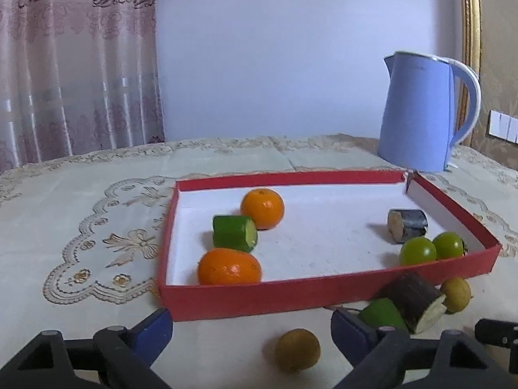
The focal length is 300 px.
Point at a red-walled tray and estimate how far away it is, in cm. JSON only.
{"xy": [245, 298], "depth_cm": 19.7}
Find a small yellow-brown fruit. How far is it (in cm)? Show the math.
Location: (297, 350)
Edges: (275, 358), (319, 342)
Size in the image = sqrt((319 - 275)^2 + (358 - 342)^2) = 47 px
Real size: about 2.7 cm
Depth = focal length * real size / size in the image = 300 * 2.7 / 47 = 17.2 cm
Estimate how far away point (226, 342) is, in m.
0.19
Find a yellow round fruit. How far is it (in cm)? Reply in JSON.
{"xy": [455, 293], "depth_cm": 19.4}
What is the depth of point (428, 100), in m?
0.45
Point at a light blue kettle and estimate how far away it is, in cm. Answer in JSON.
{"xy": [422, 112], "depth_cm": 46.1}
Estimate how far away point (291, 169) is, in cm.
47.7
